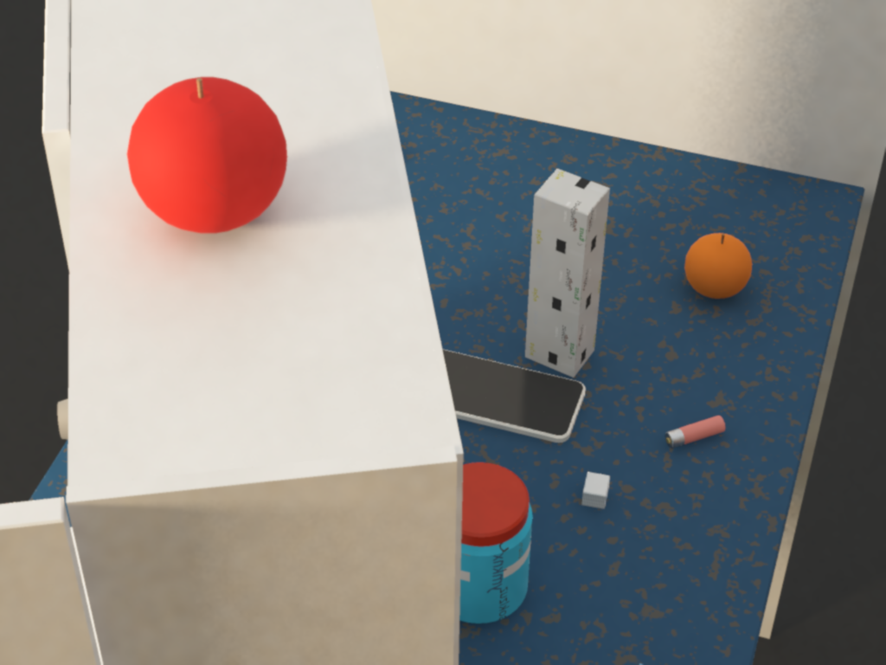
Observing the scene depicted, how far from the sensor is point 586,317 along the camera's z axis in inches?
58.59

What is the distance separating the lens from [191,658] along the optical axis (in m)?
0.848

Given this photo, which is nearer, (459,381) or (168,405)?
(168,405)

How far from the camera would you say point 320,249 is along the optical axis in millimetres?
872

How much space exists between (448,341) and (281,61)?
59.9cm

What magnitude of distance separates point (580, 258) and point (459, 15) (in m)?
0.397

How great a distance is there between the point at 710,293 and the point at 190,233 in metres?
0.783

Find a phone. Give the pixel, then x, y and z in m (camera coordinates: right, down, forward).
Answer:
[513,397], at (0.060, 0.055, 1.495)

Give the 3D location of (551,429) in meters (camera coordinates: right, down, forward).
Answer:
(0.091, 0.081, 1.469)

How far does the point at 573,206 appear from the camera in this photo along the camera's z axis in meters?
1.397

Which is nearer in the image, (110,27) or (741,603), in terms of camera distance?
(110,27)

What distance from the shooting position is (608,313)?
1.580m

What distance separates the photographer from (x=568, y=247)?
1.425m

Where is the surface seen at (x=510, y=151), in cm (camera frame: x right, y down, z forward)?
(6.7, -17.9, 174.2)

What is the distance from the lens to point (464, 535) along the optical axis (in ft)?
4.150

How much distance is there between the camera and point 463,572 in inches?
50.81

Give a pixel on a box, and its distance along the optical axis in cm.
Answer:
(566, 271), 144.4 cm

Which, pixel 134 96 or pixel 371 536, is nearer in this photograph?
pixel 371 536
